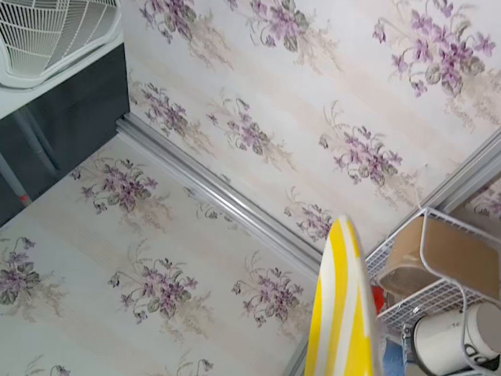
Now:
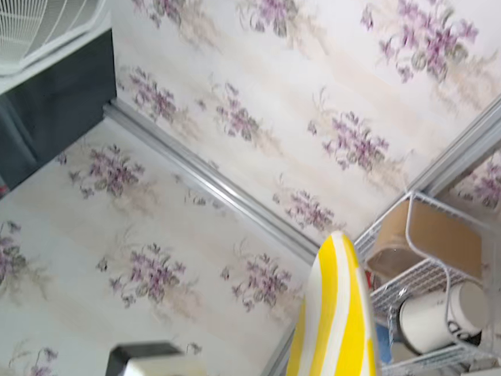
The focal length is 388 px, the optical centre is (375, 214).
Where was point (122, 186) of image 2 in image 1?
[134, 201]
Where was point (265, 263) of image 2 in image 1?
[277, 277]
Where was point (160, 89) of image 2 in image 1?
[172, 104]
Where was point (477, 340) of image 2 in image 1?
[494, 364]
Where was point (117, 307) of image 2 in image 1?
[129, 323]
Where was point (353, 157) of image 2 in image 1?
[365, 171]
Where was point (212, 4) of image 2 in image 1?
[222, 19]
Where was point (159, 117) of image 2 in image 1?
[171, 131]
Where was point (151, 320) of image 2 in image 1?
[162, 337]
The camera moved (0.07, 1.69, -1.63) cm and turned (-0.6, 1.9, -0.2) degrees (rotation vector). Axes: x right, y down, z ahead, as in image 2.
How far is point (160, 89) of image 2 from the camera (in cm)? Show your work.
In image 1: (172, 104)
Lens distortion: small, but non-square pixels can throw off triangulation
Estimated depth ~ 70.5 cm
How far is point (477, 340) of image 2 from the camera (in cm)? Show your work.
In image 1: (494, 364)
Lens distortion: small, but non-square pixels can throw off triangulation
Estimated depth ~ 52.4 cm
